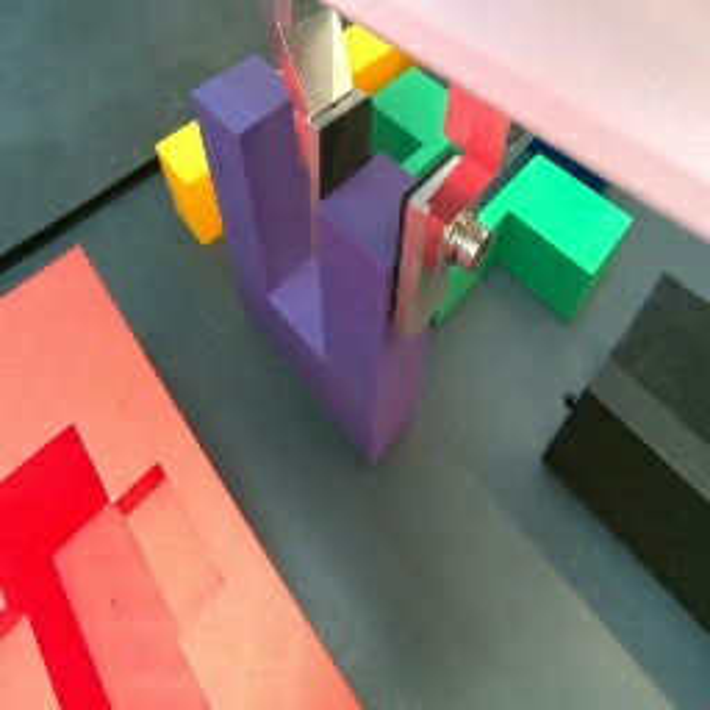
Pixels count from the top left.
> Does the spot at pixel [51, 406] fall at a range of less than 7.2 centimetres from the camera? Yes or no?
no
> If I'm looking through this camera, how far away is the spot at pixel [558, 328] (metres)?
0.239
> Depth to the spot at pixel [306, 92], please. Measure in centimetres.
12.6
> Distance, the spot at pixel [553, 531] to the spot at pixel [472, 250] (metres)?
0.126
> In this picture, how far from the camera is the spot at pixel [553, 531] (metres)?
0.191
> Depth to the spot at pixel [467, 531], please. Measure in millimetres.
191
